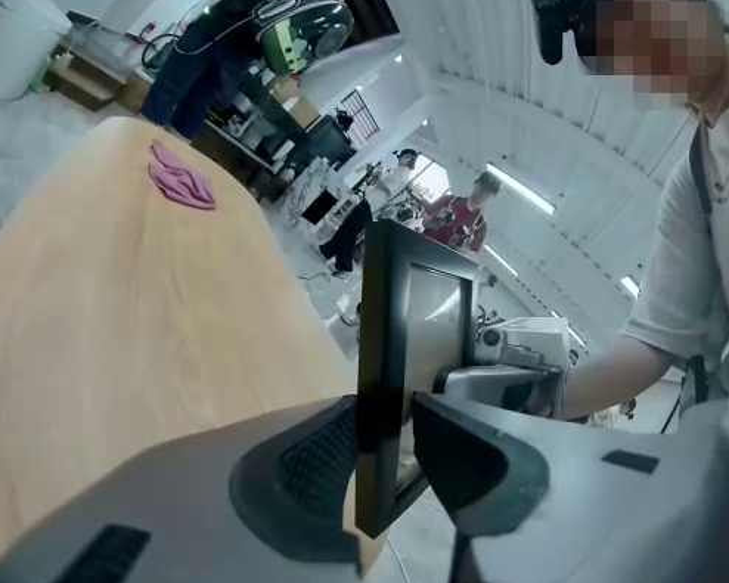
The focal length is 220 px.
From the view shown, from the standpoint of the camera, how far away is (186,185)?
1.169 feet

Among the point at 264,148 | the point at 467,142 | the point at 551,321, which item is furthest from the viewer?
the point at 467,142

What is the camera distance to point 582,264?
8.729ft

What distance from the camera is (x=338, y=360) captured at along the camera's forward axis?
0.40 m

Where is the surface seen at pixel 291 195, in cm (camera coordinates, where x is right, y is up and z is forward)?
(-85.0, 109.8, 239.0)

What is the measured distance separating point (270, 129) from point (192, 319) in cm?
262.2

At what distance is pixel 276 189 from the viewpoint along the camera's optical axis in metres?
2.45

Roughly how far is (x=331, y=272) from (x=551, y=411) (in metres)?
2.28

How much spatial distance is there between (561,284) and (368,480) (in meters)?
5.47

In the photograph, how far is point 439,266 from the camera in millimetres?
114

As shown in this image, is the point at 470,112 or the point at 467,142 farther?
the point at 467,142

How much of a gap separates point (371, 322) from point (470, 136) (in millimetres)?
4051

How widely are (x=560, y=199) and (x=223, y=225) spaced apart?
3.58 metres

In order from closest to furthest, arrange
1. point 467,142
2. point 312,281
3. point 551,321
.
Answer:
1. point 551,321
2. point 312,281
3. point 467,142

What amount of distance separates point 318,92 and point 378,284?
333.2 cm

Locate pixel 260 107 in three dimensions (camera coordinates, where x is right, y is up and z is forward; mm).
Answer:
(-834, 1421, 1350)

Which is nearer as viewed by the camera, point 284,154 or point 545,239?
point 284,154

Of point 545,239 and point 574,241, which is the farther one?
point 545,239

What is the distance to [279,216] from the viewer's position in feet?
7.54

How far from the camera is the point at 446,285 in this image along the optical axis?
0.12 metres

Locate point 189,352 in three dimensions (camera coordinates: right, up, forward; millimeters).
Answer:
(-179, -62, 194)

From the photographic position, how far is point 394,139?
2.73 m

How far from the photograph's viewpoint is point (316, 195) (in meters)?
2.26
